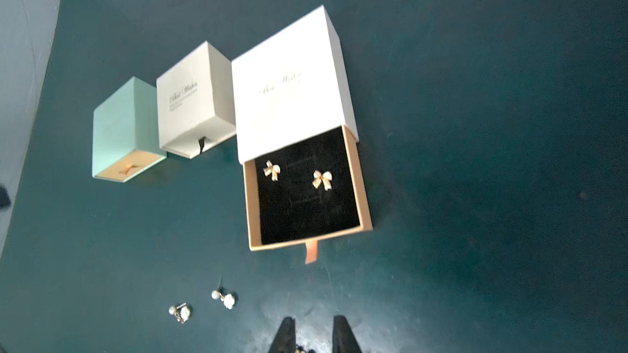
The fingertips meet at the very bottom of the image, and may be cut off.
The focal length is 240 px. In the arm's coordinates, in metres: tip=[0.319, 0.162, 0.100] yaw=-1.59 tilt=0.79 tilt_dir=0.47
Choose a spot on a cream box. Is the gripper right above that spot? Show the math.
Cream box: at (193, 98)
Spot straight below the gripper: (364, 299)
Gap right in the picture ≈ -0.150 m
Gap up in the picture ≈ 0.170 m
Picture right, in the arm's axes = (cos(yaw), sin(yaw)) = (cos(-1.59), sin(-1.59)) = (-0.019, -1.000)
Picture up, in the arm's axes = (-sin(yaw), cos(yaw)) = (1.000, -0.019)
Move = gap right * picture right + gap up * picture up = -0.150 * (-0.019, -1.000) + 0.170 * (1.000, -0.019) = (0.173, 0.147) m
New position = tip + move = (0.319, 0.162) + (0.173, 0.147) = (0.492, 0.309) m
Length of the move = sqrt(0.173^2 + 0.147^2) = 0.227 m
Lined up (within 0.02 m)? 0.227 >= 0.02, so no
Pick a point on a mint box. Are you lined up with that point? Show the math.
Mint box: at (127, 132)
Spot straight below the gripper: (364, 299)
Gap right in the picture ≈ -0.260 m
Gap up in the picture ≈ 0.160 m
Picture right, in the arm's axes = (cos(yaw), sin(yaw)) = (cos(-1.59), sin(-1.59)) = (-0.019, -1.000)
Picture up, in the arm's axes = (-sin(yaw), cos(yaw)) = (1.000, -0.019)
Move = gap right * picture right + gap up * picture up = -0.260 * (-0.019, -1.000) + 0.160 * (1.000, -0.019) = (0.165, 0.257) m
New position = tip + move = (0.319, 0.162) + (0.165, 0.257) = (0.484, 0.419) m
Length of the move = sqrt(0.165^2 + 0.257^2) = 0.305 m
Lined up (within 0.02 m)? 0.305 >= 0.02, so no
